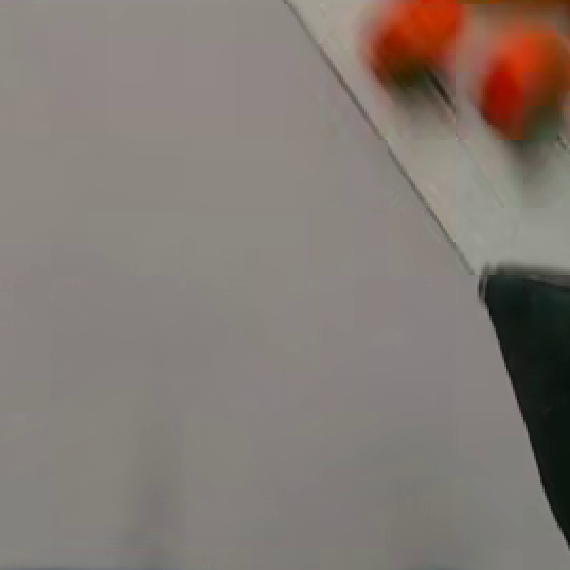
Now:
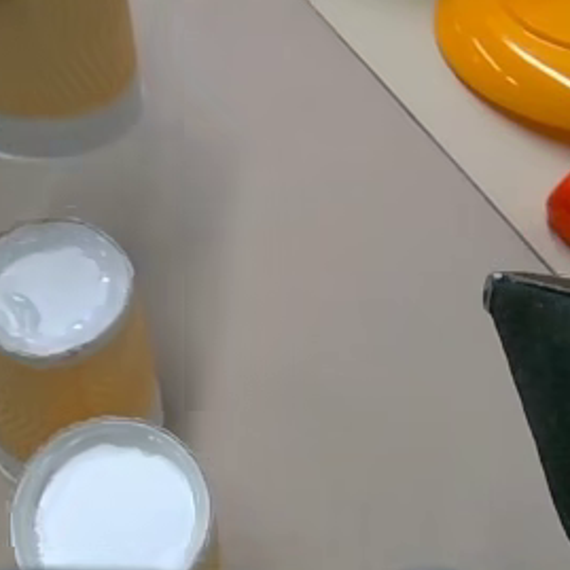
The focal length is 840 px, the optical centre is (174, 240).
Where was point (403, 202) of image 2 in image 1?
[215, 23]
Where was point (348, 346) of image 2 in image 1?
[132, 177]
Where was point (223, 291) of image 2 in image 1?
out of view
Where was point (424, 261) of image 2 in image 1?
[229, 90]
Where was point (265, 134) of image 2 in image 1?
out of view
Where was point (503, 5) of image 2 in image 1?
out of view
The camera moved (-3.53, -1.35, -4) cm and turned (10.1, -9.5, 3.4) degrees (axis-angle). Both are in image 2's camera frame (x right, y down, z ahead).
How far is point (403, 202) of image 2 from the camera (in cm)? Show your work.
Match in image 1: (215, 23)
Lens distortion: small
Corrected for the turn = (215, 23) rotated by (-10.1, 9.5, -3.4) degrees = (345, 167)
Shift in x = 345 - 403 = -58 px
Pixels from centre = 345 - 174 = 171 px
Depth = (focal length * move right - pixels from centre * move ahead) / shift = (840 * (-3.53) - 171 * (-4)) / (-58) = (-2965.2 - (-684)) / (-58) = -2281.2 / (-58) = 39.3 cm
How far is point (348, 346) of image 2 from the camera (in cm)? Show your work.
Match in image 1: (132, 177)
Lens distortion: small
Corrected for the turn = (132, 177) rotated by (-10.1, 9.5, -3.4) degrees = (273, 324)
Shift in x = 273 - 348 = -75 px
Pixels from centre = 273 - 174 = 99 px
Depth = (focal length * move right - pixels from centre * move ahead) / shift = (840 * (-3.53) - 99 * (-4)) / (-75) = (-2965.2 - (-396)) / (-75) = -2569.2 / (-75) = 34.3 cm
